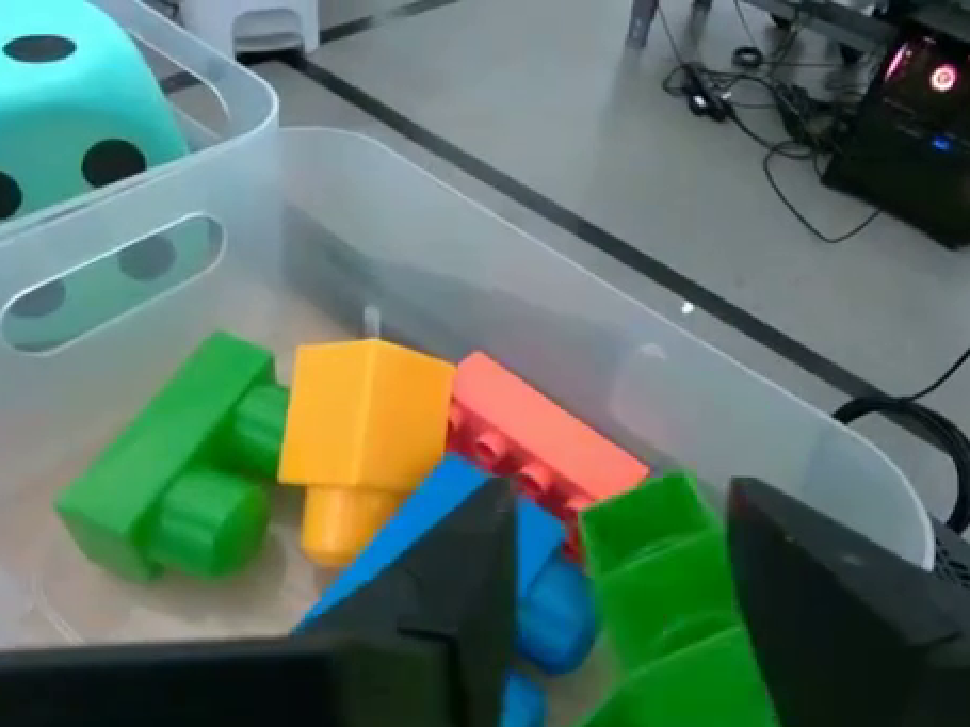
how should the end effector move to reach the bin at (544, 305), relative to itself
Give it in cm. No need to be exact.
left: 2, up: 1, forward: 9
From the gripper's perspective, how far above or below its aim is the green brick at (679, 617) in cm? No need to be exact.
down: 3
How should I move, left or right, to get my gripper in line with the green brick at (679, 617)?
right
